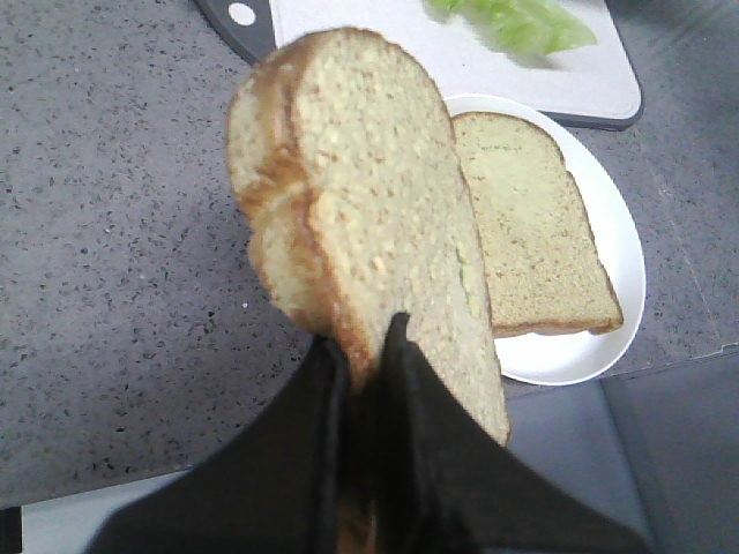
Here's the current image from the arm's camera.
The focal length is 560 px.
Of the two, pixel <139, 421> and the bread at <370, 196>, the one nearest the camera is the bread at <370, 196>.
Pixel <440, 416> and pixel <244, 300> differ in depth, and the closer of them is pixel <440, 416>.
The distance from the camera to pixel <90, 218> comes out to 25.7 centimeters.
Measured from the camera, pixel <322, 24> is 35.2 centimeters away.
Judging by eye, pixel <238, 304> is 27.0 centimeters from the camera.
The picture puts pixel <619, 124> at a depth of 43.5 centimeters.
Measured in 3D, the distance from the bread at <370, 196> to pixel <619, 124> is 37.3 centimeters.
